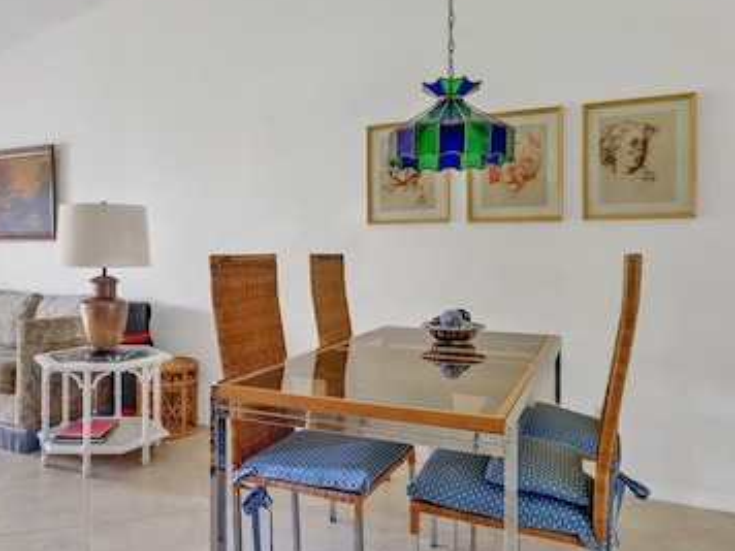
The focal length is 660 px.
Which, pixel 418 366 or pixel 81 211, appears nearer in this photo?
pixel 418 366

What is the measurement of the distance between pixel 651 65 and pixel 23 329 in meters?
3.34

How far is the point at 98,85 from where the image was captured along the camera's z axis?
4.37 m

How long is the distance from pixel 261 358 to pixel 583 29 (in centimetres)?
219

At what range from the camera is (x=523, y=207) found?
331 cm

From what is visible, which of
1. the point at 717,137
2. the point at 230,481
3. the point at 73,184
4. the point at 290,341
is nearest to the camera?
the point at 230,481

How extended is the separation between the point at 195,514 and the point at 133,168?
2506 millimetres

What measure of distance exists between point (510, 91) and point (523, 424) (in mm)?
1784

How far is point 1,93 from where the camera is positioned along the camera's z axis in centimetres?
476

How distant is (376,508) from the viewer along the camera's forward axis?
9.39ft

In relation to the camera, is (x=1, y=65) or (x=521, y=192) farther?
(x=1, y=65)

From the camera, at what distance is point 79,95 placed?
4.44 metres

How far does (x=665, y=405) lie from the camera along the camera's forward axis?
10.3 ft

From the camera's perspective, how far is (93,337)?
3.26 m

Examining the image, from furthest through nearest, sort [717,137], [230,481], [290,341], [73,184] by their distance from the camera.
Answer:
[73,184]
[290,341]
[717,137]
[230,481]

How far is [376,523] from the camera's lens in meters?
2.69

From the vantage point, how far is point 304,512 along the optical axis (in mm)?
2770

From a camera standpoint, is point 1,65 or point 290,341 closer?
point 290,341

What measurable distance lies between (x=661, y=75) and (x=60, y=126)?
3.74 m

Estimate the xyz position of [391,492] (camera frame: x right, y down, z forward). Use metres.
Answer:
(0.10, 1.03, 3.12)

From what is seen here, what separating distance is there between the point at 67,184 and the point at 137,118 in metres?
0.78

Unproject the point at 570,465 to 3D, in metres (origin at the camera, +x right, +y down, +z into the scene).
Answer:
(0.52, 0.50, 1.79)

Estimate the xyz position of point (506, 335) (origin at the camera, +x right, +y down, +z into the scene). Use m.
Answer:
(0.54, 0.25, 2.74)
